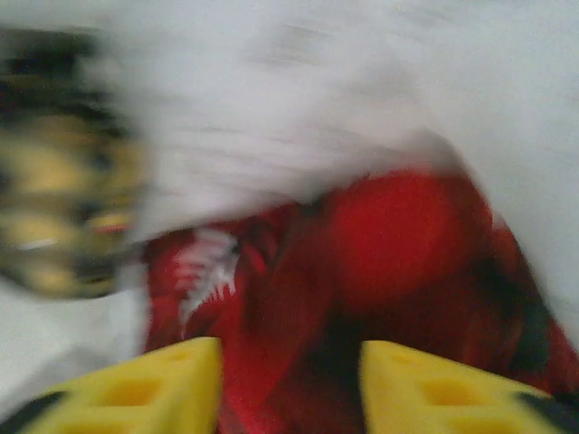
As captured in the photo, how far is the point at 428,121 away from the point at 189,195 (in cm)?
24.8

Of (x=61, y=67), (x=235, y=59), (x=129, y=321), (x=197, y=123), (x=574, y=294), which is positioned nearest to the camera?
(x=574, y=294)

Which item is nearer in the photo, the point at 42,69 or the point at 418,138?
the point at 418,138

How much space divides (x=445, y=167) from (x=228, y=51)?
192mm

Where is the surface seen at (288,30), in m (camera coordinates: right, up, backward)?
(-0.001, 0.122, -0.228)

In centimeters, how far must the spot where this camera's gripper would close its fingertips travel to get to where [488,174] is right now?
12.3

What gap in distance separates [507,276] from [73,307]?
2.488ft

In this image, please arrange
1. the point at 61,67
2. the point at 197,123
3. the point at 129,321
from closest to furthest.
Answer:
the point at 197,123
the point at 61,67
the point at 129,321

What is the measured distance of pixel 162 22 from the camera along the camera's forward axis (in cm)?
33.8

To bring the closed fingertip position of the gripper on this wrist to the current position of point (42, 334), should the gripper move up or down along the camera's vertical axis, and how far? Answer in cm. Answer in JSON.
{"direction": "down", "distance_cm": 17.3}

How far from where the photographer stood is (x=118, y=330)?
613 mm

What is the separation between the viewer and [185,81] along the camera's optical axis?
1.073 feet

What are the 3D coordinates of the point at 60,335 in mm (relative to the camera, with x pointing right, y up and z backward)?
(-431, -218, -663)

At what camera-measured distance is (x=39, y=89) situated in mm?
362

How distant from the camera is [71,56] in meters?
0.394

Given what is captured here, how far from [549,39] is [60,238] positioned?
48.4cm

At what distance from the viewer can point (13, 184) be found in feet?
1.228

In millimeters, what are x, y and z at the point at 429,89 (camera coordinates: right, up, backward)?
(67, 63, -171)

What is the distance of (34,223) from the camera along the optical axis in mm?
407

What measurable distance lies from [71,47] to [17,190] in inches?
6.66

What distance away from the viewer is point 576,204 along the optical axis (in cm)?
13.7

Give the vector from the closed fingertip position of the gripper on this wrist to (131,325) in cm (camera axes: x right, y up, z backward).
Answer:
(-24.8, -13.1, -46.3)

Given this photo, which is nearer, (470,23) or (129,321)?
(470,23)

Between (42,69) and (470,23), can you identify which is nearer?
(470,23)

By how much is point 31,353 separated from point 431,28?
77.6cm

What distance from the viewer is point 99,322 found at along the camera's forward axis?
69.7 cm

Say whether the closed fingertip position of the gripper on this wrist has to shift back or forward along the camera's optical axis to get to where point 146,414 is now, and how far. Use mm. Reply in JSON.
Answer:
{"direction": "back", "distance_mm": 35}
